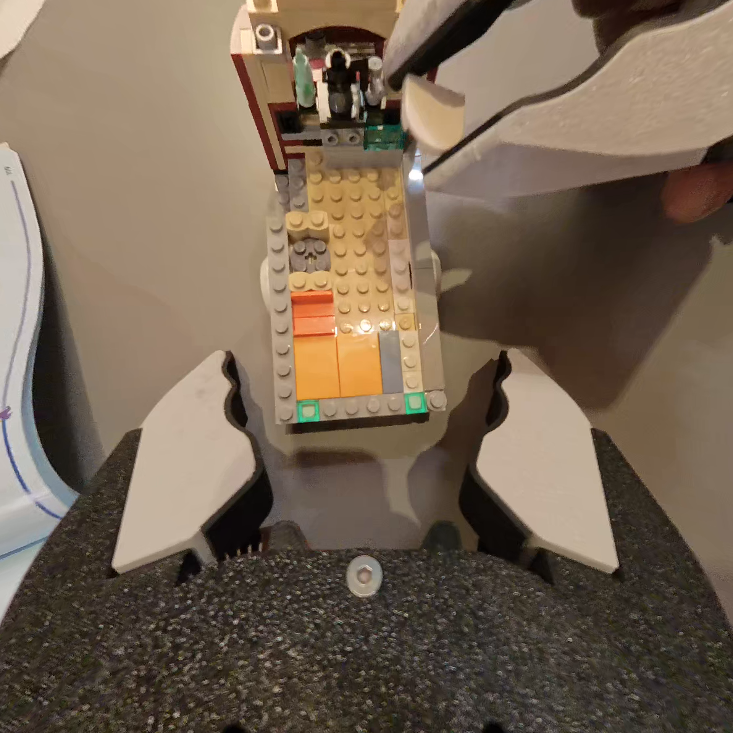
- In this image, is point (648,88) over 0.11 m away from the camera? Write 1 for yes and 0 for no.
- 0
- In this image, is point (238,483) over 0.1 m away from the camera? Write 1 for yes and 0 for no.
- 0
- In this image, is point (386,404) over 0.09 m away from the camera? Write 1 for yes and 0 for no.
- 1
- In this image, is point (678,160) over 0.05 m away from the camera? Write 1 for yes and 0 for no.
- 1
